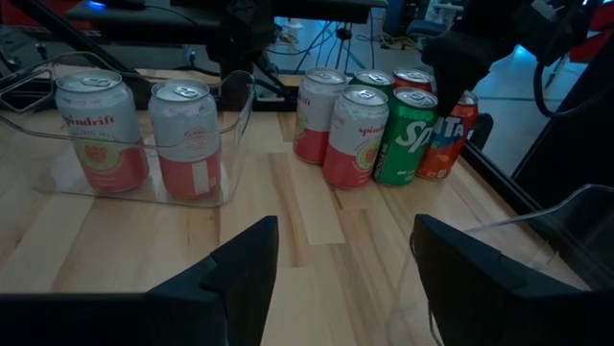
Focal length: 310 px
(1) To push the green can at pixel [413, 118] toward the white can at pixel [182, 102], which side of the green can at pixel [413, 118] does my hand go on, left or right, from the camera's view?
Solution: right
(2) To slide the white can at pixel [182, 102] toward the centre of the photo, which side of it should I push, right or left?
Solution: left
(3) If this photo were rotated 90 degrees clockwise, would the green can at pixel [413, 118] end up nearer the top or bottom?
Solution: bottom
(4) A puck slides from the red can at pixel [455, 125] horizontally toward the left border of the image. Will it go over the image's central vertical line?
Solution: yes
(5) Moving the red can at pixel [455, 125] the least distance sideways to touch a side border, which border, left or right, would it touch?
Solution: right
